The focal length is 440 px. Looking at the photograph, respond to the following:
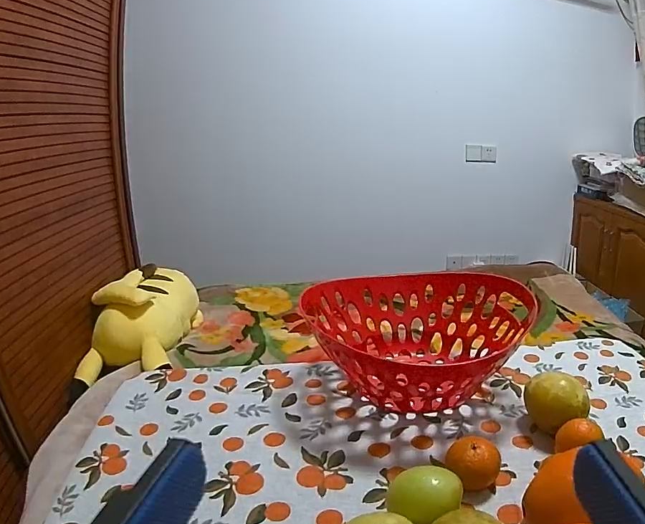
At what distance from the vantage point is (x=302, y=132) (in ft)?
7.19

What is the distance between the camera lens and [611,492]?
7.4cm

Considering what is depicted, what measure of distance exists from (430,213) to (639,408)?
1989 mm

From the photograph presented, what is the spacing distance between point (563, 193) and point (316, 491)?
95.88 inches

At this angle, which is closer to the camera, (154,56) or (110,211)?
(110,211)

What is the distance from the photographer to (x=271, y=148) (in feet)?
7.28

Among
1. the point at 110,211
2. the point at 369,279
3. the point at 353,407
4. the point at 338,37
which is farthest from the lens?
the point at 338,37

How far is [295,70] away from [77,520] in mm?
2167

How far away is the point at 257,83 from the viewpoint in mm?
2122

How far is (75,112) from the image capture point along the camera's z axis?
0.98 metres

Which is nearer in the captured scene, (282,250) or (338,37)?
(338,37)

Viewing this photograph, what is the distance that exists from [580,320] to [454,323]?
3.000ft

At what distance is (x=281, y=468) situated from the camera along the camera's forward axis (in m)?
0.36

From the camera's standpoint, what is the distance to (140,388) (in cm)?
49.6

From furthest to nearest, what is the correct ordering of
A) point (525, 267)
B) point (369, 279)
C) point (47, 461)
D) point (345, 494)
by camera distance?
point (525, 267) → point (47, 461) → point (369, 279) → point (345, 494)

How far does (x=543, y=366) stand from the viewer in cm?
48.3

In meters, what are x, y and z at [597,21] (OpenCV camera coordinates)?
(1.512, -1.494, 1.936)

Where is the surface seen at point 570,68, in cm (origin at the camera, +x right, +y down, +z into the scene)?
(133.6, -115.2, 203.6)

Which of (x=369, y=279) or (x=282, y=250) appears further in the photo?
(x=282, y=250)

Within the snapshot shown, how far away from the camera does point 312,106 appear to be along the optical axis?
2155mm

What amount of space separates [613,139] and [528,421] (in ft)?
8.09

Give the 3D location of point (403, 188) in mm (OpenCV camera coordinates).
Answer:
(414, -388, 2272)

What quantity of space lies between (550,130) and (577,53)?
517mm
